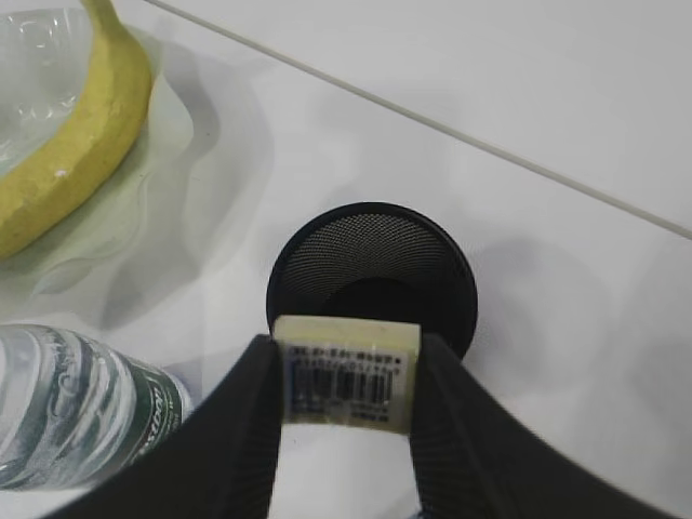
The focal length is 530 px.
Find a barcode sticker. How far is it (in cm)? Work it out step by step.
Position in the image: (347, 371)
Opposite edges: (337, 424), (348, 318)
Apparent size = √((348 − 337)² + (424 − 318)²) = 107 px
Real size ≈ 2.2 cm
Distance from the camera = focal length × real size ÷ apparent size = 530 × 2.2 ÷ 107 = 10.9 cm
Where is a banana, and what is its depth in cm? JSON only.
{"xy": [65, 130], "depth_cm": 34.2}
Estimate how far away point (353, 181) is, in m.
0.350
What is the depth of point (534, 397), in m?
0.285
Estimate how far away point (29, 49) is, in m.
0.371
